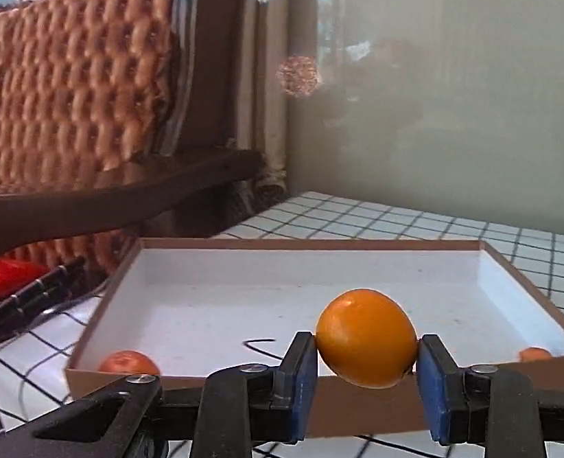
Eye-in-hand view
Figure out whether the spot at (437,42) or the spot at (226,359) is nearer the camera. spot at (226,359)
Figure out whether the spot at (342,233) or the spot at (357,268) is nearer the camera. spot at (357,268)
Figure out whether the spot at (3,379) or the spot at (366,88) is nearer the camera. spot at (3,379)
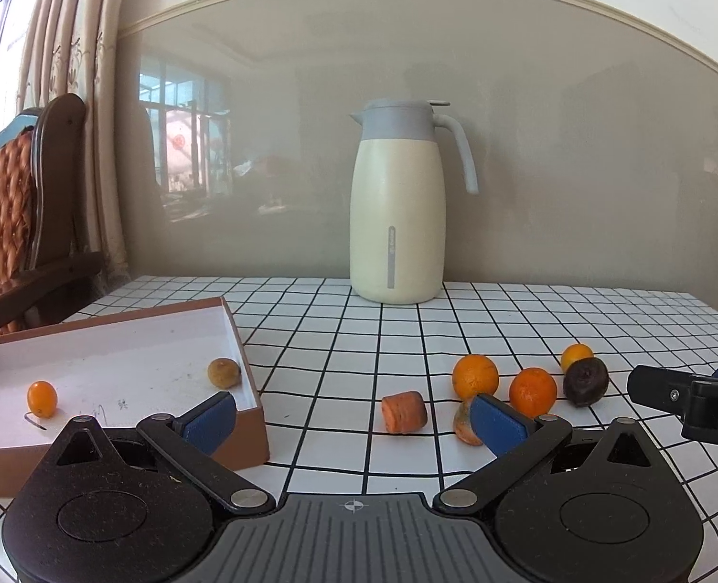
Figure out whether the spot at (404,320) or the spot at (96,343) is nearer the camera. spot at (96,343)
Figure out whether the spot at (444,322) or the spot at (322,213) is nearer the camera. spot at (444,322)
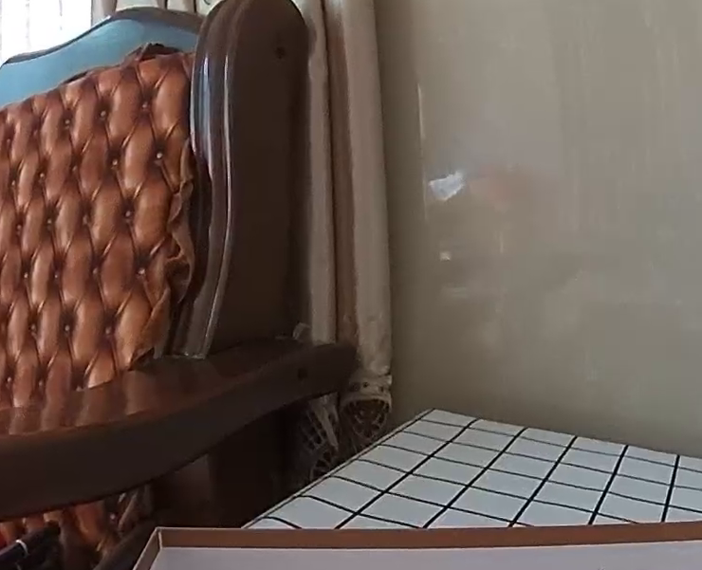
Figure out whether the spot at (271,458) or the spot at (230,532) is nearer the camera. spot at (230,532)
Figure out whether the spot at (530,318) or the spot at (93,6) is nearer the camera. spot at (530,318)
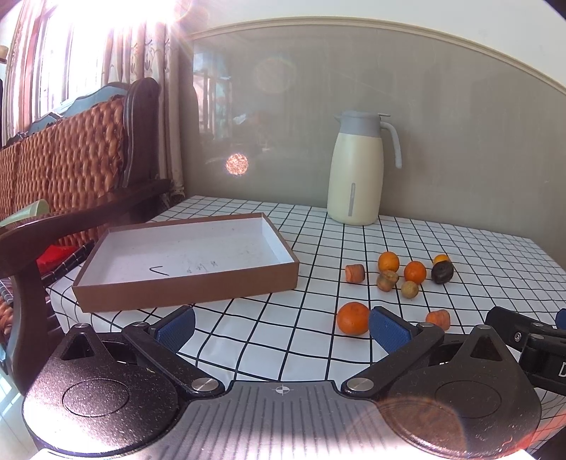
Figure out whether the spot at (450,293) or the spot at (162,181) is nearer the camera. spot at (450,293)
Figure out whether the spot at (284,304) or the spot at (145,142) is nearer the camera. spot at (284,304)
